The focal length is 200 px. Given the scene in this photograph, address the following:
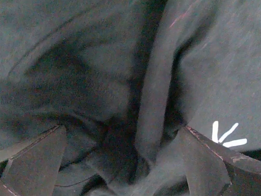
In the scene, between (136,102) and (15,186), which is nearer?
(15,186)

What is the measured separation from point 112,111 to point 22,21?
7.5 centimetres

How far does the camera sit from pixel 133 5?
0.360ft

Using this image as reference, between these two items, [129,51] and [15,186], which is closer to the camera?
[15,186]

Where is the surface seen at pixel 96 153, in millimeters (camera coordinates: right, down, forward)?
(-25, 42, 152)

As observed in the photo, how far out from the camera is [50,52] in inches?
4.59

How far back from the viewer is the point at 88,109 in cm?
13.8

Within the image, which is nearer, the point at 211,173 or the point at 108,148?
the point at 211,173

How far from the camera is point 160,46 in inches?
4.56

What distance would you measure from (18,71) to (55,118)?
1.53 inches

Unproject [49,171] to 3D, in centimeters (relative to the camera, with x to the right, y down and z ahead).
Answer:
(-4.8, 4.3, 11.8)

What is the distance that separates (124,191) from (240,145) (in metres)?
0.109

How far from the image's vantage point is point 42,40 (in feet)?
0.368

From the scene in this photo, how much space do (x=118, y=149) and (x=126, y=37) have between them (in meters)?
0.081

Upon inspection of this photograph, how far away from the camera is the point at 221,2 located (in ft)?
0.377

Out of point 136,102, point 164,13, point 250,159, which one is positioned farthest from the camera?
point 136,102

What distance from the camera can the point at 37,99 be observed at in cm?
12.8

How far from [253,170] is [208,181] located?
3.1 centimetres

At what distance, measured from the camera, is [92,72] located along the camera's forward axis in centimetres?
12.6

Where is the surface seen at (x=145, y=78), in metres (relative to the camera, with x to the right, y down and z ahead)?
(0.009, -0.012, 0.126)

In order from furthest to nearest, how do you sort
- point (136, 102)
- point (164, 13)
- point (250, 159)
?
point (136, 102) → point (164, 13) → point (250, 159)

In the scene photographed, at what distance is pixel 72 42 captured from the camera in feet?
0.378

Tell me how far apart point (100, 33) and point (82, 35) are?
0.010m
